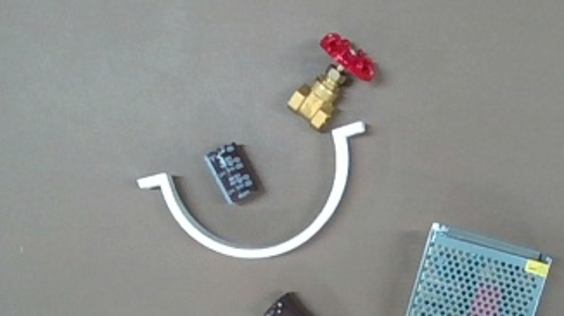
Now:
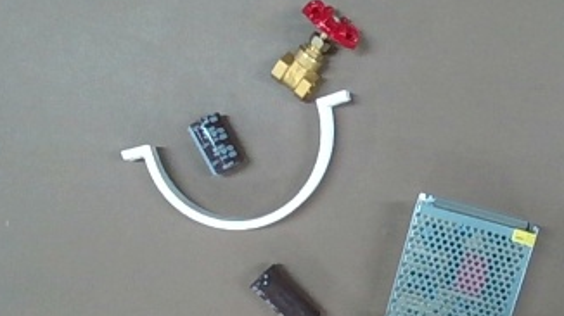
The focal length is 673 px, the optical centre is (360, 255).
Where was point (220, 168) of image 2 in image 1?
[236, 197]
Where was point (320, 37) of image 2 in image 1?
[337, 69]
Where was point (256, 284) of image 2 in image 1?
[270, 312]
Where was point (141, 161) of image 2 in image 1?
[156, 189]
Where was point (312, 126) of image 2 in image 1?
[327, 157]
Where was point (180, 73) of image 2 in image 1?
[197, 103]
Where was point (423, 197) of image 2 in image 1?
[436, 227]
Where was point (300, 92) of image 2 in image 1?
[316, 123]
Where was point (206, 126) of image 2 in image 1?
[223, 156]
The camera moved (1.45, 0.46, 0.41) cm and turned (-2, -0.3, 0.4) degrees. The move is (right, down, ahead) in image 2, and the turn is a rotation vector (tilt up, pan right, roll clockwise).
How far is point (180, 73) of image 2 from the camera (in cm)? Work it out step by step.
Match in image 1: (197, 103)
Lens distortion: small
Corrected for the turn = (197, 103) rotated by (2, 0.3, -0.4) degrees = (198, 79)
Shift in x = 198 - 180 = 18 px
Pixels from centre = 198 - 360 = -162 px
Depth = (focal length × move right - pixels from centre × move ahead) / shift = (673 × 1.45 - (-162) × 0.41) / 18 = (975.85 - (-66.42)) / 18 = 1042.27 / 18 = 57.9 cm
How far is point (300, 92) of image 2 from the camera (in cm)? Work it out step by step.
Match in image 1: (316, 123)
Lens distortion: small
Corrected for the turn = (316, 123) rotated by (2, 0.3, -0.4) degrees = (318, 99)
Shift in x = 318 - 300 = 18 px
Pixels from centre = 318 - 360 = -42 px
Depth = (focal length × move right - pixels from centre × move ahead) / shift = (673 × 1.45 - (-42) × 0.41) / 18 = (975.85 - (-17.22)) / 18 = 993.07 / 18 = 55.2 cm
